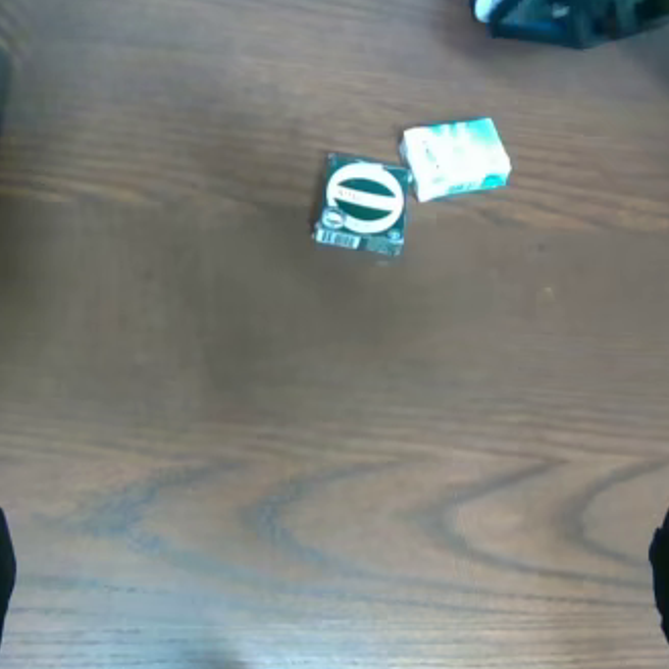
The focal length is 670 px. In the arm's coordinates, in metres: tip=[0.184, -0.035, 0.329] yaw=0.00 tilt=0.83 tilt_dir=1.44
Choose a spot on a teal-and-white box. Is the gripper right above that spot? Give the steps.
Teal-and-white box: pixel (455, 156)
Going straight down, the gripper lands at: (244, 558)
Offset right in the image ≈ 0.138 m
Offset up in the image ≈ 0.282 m
Image right, in the arm's axes = (cos(yaw), sin(yaw)) = (cos(0.00), sin(0.00)) = (1.000, 0.000)
Image up, in the arm's axes = (-sin(yaw), cos(yaw)) = (0.000, 1.000)
Move = offset right × image right + offset up × image up = 0.138 × (1.000, 0.000) + 0.282 × (0.000, 1.000) = (0.138, 0.282) m
Goal = tip + move = (0.184, -0.035) + (0.138, 0.282) = (0.322, 0.247) m
Length of the move = √(0.138² + 0.282²) = 0.314 m
Lined up (within 0.02 m)? 0.314 ≥ 0.02, so no
